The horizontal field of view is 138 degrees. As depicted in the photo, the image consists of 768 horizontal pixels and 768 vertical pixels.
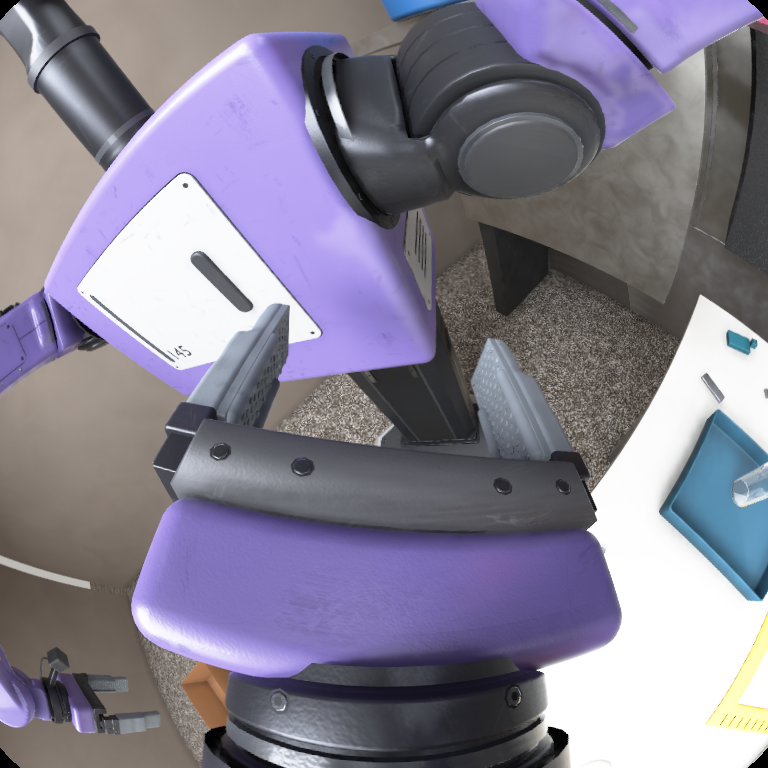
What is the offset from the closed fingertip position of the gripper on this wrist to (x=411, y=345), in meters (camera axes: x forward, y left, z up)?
(0.076, -0.018, 0.009)

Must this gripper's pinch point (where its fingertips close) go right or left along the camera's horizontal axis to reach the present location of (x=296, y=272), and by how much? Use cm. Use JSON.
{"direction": "left", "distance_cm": 5.3}

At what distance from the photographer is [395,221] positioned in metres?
0.18

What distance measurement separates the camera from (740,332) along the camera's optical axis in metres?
0.29

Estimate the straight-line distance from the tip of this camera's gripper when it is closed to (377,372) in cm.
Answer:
48.1

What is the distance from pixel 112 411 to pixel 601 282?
220.4cm

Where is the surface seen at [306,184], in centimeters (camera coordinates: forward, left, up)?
(12.4, 3.6, 9.2)

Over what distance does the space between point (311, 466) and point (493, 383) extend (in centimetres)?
9.8

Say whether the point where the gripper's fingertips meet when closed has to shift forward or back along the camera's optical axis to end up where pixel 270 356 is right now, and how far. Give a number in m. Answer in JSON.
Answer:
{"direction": "back", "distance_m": 0.042}

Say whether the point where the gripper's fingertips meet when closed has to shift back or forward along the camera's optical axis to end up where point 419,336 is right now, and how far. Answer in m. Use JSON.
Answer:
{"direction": "forward", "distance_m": 0.068}

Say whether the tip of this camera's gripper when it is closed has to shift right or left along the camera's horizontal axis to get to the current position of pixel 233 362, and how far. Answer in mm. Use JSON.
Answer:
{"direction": "left", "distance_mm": 51}

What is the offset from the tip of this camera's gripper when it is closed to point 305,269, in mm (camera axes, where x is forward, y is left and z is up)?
(20, 47, 47)

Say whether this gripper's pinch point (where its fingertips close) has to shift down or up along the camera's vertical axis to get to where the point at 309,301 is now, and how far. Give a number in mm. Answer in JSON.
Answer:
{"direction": "up", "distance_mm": 34}

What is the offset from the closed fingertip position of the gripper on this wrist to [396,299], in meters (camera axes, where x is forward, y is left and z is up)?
(0.037, -0.006, 0.033)

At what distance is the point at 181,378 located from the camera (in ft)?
1.05

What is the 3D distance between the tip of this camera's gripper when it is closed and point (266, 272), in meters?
0.09

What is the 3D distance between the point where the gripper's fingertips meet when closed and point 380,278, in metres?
0.05

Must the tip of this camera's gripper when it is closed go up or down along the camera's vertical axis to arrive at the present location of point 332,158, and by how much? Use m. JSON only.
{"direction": "up", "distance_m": 0.075}

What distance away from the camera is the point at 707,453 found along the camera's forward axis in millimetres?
257

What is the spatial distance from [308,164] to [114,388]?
1.31 meters
